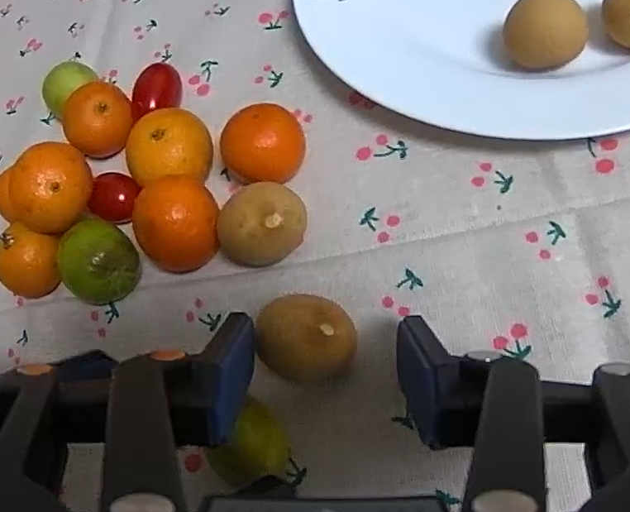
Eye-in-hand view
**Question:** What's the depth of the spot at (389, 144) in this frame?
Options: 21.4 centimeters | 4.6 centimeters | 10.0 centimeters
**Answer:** 21.4 centimeters

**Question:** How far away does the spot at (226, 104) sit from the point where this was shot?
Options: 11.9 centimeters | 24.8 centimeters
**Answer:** 24.8 centimeters

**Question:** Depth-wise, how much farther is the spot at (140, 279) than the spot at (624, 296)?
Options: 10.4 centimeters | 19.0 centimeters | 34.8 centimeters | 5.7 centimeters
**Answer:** 5.7 centimeters

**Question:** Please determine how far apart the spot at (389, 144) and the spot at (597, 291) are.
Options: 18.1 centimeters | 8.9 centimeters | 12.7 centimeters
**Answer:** 8.9 centimeters

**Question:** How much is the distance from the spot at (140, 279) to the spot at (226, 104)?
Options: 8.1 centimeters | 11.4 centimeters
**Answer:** 8.1 centimeters

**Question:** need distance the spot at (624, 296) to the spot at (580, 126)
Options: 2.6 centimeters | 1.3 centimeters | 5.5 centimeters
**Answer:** 5.5 centimeters

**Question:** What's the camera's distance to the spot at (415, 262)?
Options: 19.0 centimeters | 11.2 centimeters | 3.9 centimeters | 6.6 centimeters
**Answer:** 19.0 centimeters

